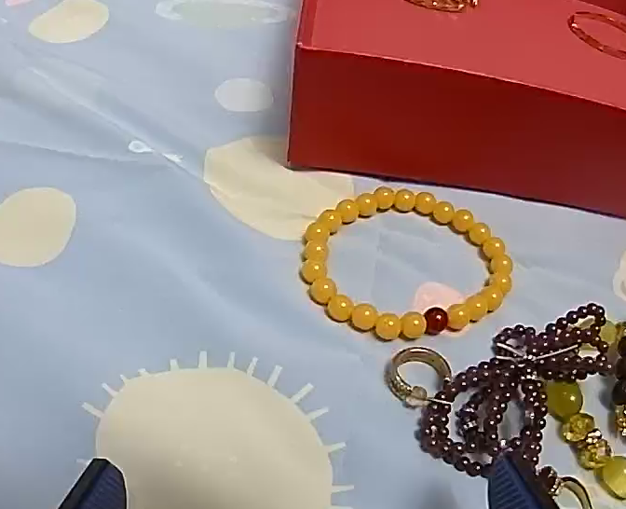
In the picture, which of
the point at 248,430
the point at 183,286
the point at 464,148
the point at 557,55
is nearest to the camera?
the point at 248,430

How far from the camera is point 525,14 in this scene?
12.71 inches

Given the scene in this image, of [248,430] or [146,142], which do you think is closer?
[248,430]

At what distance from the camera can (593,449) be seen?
140mm

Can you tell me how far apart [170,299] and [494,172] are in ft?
0.390

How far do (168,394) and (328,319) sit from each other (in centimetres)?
5.0

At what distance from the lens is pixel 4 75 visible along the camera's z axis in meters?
0.232

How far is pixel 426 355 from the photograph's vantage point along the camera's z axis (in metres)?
0.158

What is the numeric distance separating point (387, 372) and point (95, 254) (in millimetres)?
96

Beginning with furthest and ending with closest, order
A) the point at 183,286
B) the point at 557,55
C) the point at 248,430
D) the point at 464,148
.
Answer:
1. the point at 557,55
2. the point at 464,148
3. the point at 183,286
4. the point at 248,430

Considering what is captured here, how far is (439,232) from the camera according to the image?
19.1 cm

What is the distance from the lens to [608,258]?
7.60 inches

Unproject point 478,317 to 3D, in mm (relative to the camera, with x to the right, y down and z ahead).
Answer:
(50, 18, 167)

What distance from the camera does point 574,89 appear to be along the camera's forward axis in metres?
0.269

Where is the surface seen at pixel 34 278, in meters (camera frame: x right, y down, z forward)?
(-0.086, 0.006, 0.164)

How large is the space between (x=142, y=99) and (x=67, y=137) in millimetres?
35

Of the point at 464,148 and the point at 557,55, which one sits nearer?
the point at 464,148

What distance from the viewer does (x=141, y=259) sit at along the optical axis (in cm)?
17.2

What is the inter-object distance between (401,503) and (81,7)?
0.946 feet

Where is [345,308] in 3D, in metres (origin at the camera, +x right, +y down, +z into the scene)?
(0.009, 0.015, 0.163)

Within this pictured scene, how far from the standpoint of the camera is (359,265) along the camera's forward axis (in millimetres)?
179

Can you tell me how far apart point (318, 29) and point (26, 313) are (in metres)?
0.194

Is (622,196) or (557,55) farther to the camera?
(557,55)
